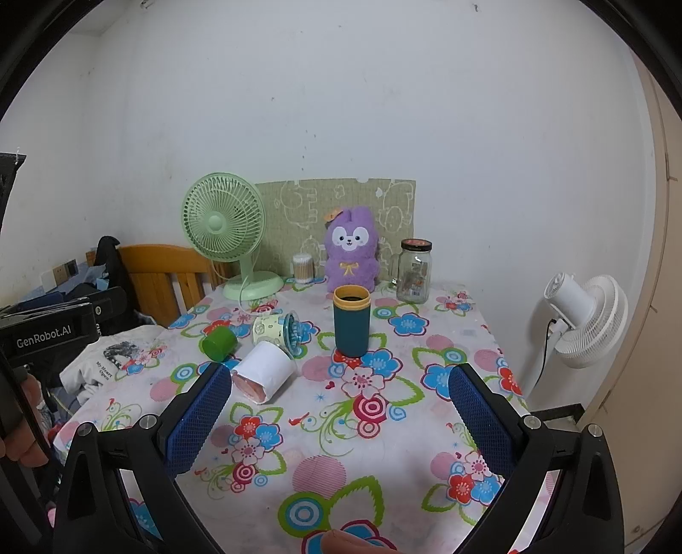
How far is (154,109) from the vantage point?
612 millimetres

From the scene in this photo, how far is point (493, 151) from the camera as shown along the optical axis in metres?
0.556

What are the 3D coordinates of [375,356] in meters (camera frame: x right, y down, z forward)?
(0.062, 0.111, 0.437)

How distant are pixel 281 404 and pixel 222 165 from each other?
27.64 inches

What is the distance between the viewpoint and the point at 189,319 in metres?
0.558

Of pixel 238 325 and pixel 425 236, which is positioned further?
pixel 425 236

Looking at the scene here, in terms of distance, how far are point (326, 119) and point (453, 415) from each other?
72.0 centimetres

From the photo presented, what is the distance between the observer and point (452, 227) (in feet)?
2.171

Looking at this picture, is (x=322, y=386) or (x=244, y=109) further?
(x=244, y=109)

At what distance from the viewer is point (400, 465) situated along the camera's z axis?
0.243m

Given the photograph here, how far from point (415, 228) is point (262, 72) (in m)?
0.656

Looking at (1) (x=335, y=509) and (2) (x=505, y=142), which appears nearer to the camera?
(1) (x=335, y=509)

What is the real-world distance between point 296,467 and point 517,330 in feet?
2.706

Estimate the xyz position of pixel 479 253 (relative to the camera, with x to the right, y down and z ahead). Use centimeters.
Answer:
(40.3, -10.8, 67.4)

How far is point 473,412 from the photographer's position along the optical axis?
8.3 cm

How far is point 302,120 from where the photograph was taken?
60.6 centimetres

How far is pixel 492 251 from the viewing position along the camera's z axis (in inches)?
26.16
